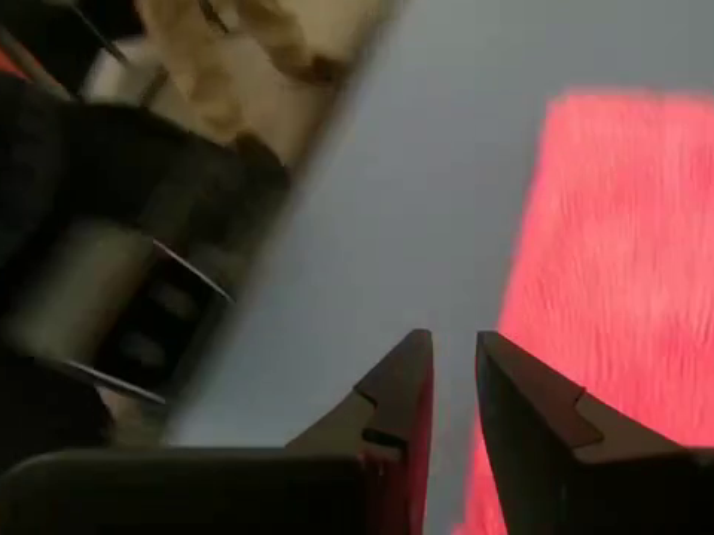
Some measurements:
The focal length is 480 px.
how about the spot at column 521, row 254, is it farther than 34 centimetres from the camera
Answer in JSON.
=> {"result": false}
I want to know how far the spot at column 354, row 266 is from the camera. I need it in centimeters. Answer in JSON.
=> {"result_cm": 17.4}
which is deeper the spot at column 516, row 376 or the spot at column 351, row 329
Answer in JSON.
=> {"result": "spot at column 351, row 329"}
